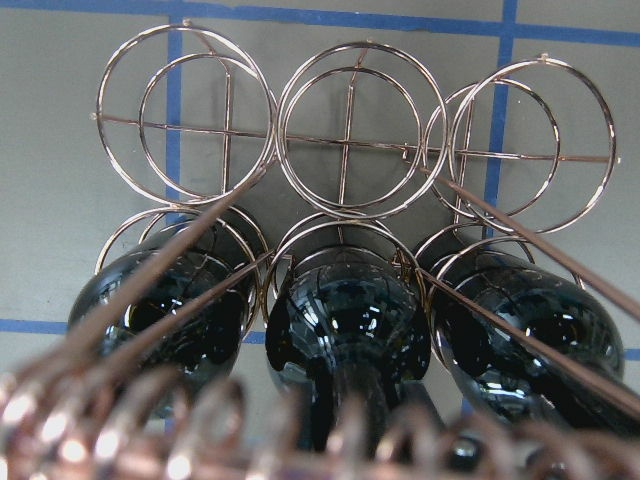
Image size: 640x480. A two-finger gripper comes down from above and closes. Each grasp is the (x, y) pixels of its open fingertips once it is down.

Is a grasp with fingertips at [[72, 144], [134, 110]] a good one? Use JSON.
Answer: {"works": true}

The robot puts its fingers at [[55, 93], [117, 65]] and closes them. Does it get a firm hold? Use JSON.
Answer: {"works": false, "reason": "slips"}

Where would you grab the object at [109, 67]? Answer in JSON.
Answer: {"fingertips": [[88, 146], [120, 117]]}

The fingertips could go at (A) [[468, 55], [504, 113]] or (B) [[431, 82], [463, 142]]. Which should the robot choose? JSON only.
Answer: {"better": "A", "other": "blocked"}

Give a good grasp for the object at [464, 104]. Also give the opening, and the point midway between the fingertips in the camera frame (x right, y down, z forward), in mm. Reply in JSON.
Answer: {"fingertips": [[463, 73], [487, 103]], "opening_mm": 27, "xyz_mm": [106, -105, 327]}

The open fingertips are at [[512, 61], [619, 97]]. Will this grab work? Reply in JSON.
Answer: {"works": false, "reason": "blocked"}

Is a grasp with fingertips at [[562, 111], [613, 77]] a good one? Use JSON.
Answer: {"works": true}

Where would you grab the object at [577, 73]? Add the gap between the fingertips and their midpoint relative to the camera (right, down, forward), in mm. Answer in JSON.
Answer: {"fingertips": [[577, 121], [615, 99]], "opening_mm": 31, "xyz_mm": [195, -91, 332]}

